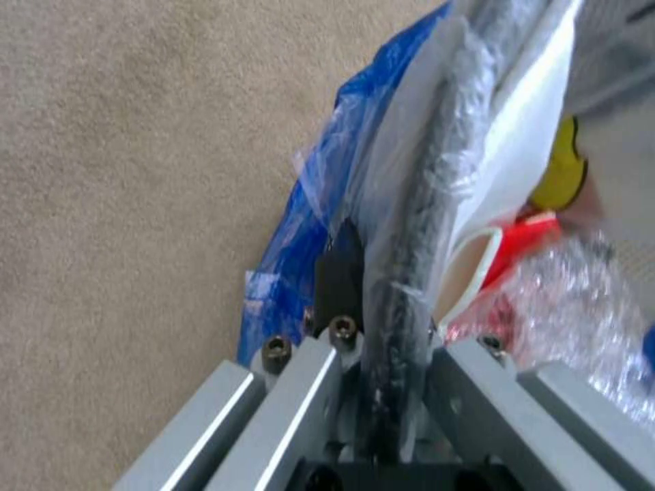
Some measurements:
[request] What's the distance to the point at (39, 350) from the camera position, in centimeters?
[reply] Looks like 27.7 centimeters.
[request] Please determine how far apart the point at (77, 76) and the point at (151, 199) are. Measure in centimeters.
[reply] ~10.6 centimeters
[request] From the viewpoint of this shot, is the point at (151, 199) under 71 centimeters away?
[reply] yes
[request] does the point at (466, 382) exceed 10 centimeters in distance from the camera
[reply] no
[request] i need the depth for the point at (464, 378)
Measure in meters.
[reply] About 0.078 meters.
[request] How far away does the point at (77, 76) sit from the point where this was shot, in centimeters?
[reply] 30.8 centimeters, roughly.
